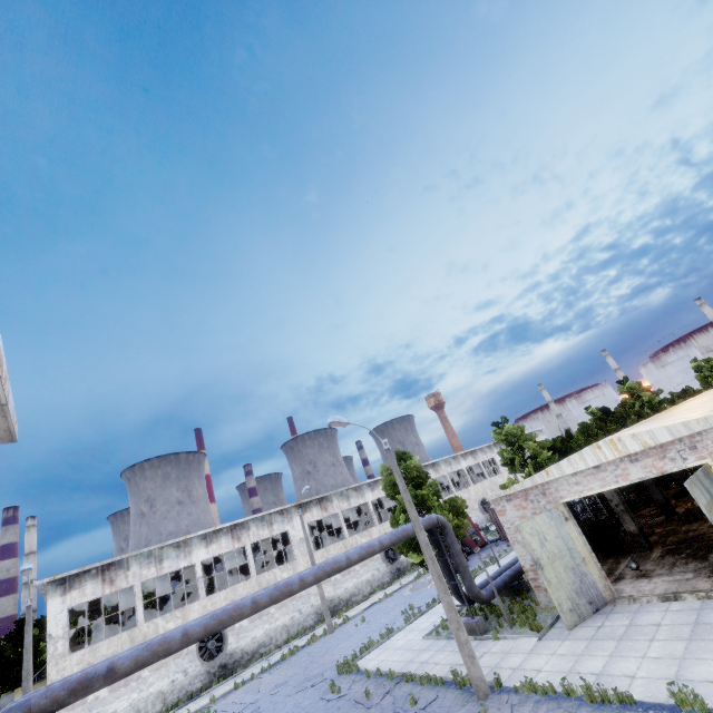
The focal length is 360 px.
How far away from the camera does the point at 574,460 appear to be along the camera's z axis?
15422 millimetres

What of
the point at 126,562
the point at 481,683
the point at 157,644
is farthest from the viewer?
the point at 126,562

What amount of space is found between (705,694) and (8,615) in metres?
119

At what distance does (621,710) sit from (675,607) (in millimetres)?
5674

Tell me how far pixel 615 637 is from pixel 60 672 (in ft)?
98.1

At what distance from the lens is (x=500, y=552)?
31.0 meters

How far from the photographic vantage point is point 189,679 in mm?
24438

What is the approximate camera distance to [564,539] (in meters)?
15.2

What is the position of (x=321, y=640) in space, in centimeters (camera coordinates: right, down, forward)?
(-255, 2059, 2589)

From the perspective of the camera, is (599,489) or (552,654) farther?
(599,489)

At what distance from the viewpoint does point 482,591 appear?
17.8 meters

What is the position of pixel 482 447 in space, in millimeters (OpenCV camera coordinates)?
(19774, 14199, 55750)

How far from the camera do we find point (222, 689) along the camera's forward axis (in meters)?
23.7

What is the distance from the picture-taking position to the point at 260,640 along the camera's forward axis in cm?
2767

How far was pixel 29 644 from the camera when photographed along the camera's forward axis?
61.3 feet

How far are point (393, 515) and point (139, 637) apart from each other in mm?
19894

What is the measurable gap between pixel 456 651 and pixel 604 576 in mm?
7143

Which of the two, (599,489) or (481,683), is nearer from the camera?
(481,683)

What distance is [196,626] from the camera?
11.1 meters

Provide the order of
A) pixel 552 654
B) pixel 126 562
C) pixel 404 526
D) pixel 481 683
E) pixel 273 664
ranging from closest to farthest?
pixel 481 683
pixel 552 654
pixel 404 526
pixel 273 664
pixel 126 562

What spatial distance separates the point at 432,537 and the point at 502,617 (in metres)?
4.70

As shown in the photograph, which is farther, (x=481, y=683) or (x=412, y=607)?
(x=412, y=607)

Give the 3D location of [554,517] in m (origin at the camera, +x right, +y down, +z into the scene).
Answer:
(8.64, 7.03, 15.57)
